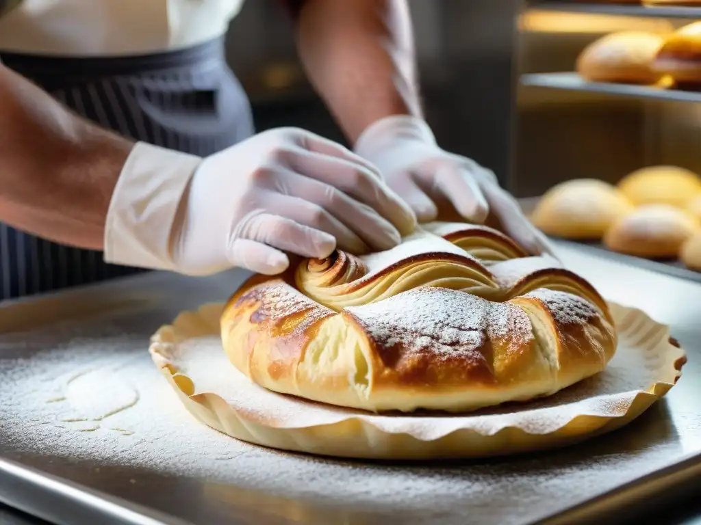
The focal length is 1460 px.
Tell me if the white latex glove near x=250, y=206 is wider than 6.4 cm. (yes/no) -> yes
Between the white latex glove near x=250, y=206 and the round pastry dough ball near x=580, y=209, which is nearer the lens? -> The white latex glove, it seems.
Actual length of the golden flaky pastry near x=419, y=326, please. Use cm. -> around 24.8 cm
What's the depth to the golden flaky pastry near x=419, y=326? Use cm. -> Looks like 91.4 cm.
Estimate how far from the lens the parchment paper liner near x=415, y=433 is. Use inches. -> The depth is 33.6 in.
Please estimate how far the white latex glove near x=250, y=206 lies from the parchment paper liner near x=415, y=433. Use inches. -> Around 10.0 in, point to point.
